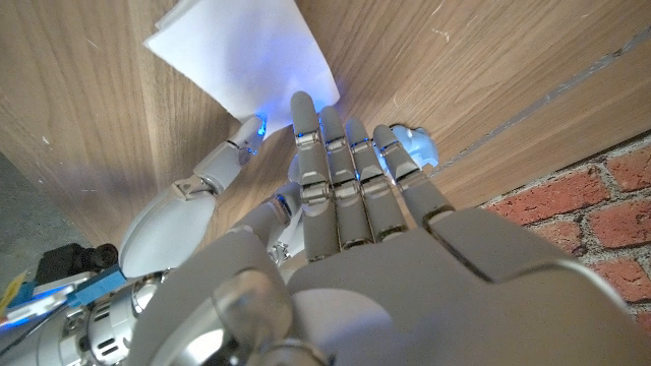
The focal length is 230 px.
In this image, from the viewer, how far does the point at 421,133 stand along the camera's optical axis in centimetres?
24.1

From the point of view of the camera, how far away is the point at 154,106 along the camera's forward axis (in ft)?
0.58

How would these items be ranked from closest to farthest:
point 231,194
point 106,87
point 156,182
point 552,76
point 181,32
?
point 181,32, point 106,87, point 552,76, point 156,182, point 231,194

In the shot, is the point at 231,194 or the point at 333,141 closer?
the point at 333,141

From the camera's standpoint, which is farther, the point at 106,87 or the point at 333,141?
the point at 106,87

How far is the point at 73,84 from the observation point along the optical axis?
0.15 m

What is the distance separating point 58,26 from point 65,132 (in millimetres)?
97

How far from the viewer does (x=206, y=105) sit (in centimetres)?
18.3

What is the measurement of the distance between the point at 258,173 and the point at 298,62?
14.8 centimetres

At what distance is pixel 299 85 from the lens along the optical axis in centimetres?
18.0

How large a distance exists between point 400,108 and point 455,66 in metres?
0.05

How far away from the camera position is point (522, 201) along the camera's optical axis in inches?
18.18

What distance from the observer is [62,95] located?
0.16m

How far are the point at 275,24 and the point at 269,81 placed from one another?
39mm

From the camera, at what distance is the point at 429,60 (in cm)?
17.9

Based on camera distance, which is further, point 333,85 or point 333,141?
point 333,85

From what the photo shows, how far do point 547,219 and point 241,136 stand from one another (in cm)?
55.6

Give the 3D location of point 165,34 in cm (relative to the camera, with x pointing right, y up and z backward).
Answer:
(-9.2, 8.5, -13.5)

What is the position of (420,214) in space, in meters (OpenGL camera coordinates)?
(0.041, -0.010, -0.093)

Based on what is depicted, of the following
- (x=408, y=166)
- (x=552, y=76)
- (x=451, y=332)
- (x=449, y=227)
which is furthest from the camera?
(x=552, y=76)

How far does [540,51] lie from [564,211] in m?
0.37

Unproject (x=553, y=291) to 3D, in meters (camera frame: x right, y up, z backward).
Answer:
(0.048, -0.019, -0.047)

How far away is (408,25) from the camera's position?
154 mm
